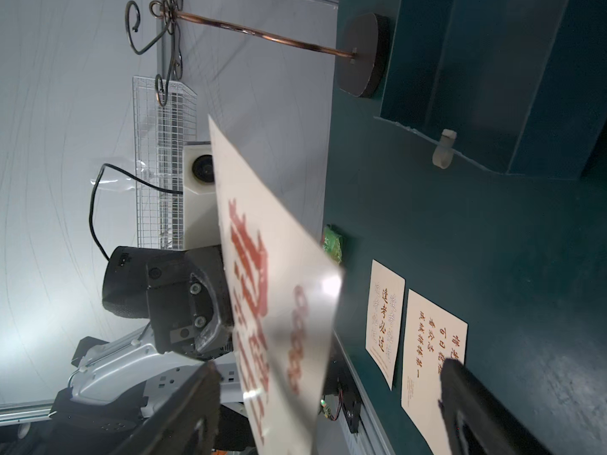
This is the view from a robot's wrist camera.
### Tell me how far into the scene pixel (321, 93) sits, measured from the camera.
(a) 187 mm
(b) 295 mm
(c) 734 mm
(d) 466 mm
c

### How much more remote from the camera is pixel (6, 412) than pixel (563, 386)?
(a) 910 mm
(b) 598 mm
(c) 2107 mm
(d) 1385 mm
b

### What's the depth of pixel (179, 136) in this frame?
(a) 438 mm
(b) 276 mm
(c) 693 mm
c

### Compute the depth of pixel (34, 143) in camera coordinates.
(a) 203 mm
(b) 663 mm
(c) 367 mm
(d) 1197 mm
b

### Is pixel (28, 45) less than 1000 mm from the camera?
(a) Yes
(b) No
a

